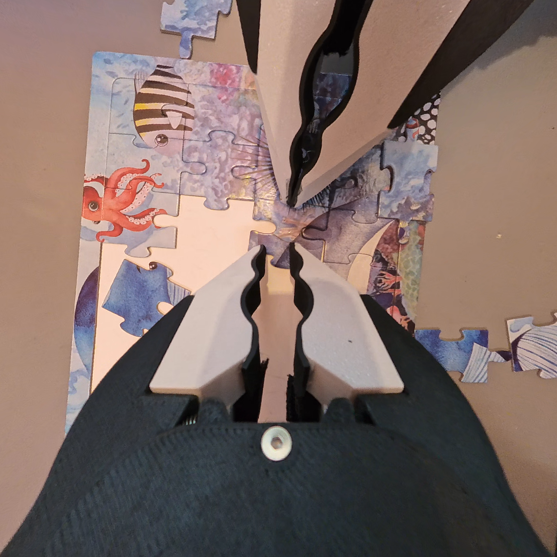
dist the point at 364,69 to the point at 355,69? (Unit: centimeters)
About 0.5 cm apart.
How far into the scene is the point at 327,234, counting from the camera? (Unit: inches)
Around 6.1 in.
